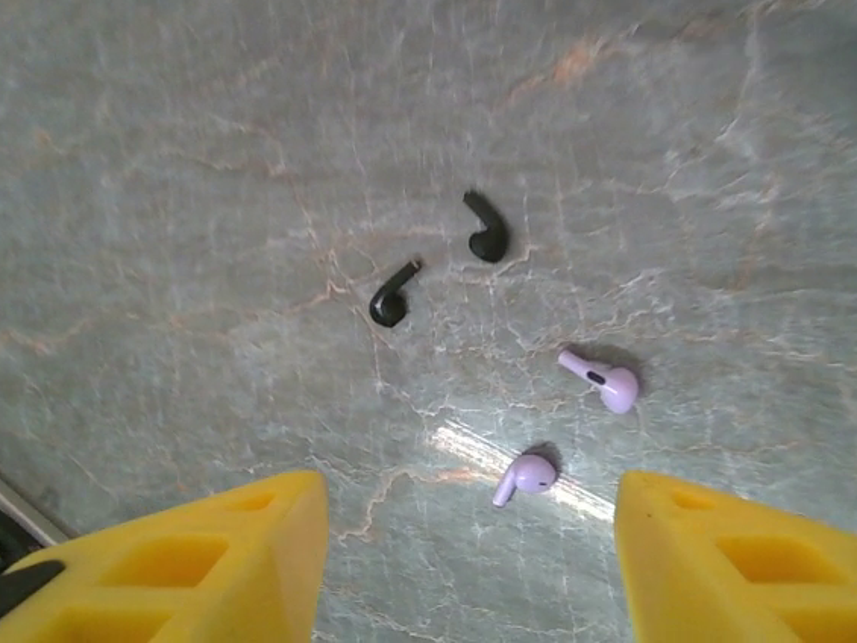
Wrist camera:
Looking down the gripper's axis, the fingertips are behind the lilac earbud at (531,475) by 108 millimetres.
Looking down the gripper's axis, the fingertips are behind the black earbud at (490,241) by 150 millimetres.
In the left-right direction, the lilac earbud at (531,475) is displaced from the claw by 25 millimetres right.
For the fingers to line up with the black earbud at (490,241), the hand should shift 8 millimetres right.
